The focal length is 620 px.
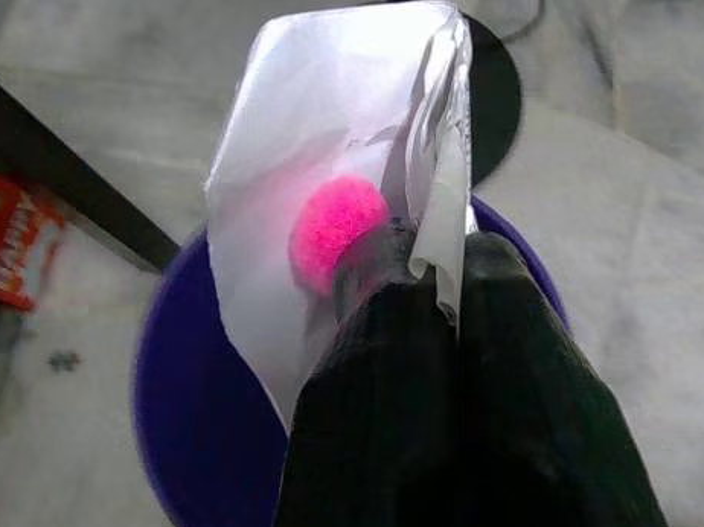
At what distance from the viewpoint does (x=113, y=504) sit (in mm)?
661

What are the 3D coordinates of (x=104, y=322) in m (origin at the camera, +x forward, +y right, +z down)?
(0.717, -0.279, 0.066)

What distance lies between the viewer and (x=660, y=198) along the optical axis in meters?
0.705

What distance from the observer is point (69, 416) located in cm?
69.2

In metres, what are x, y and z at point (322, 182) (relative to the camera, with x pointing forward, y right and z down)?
(0.124, -0.006, -0.016)

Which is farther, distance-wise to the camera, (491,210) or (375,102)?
(491,210)

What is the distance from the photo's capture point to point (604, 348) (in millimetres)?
661

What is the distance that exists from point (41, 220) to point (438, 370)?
0.728 meters

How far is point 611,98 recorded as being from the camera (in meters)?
0.745

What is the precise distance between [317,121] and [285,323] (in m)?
0.040

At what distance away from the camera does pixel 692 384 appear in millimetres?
645

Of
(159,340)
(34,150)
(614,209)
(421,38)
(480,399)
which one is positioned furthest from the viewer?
(614,209)

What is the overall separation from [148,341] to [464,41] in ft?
0.981

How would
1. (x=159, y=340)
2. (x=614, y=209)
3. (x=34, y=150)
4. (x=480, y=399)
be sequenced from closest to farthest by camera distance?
(x=480, y=399) → (x=159, y=340) → (x=34, y=150) → (x=614, y=209)

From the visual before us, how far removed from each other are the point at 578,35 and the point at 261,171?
2.507 ft

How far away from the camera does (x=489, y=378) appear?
6.2 cm

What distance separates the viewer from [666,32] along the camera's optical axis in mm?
769

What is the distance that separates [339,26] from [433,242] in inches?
2.50

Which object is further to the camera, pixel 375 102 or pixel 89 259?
pixel 89 259

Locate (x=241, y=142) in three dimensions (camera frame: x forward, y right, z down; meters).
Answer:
(0.127, -0.023, -0.025)

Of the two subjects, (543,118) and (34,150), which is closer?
(34,150)

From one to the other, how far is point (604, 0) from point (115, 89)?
0.650 metres

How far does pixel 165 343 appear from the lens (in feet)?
1.270
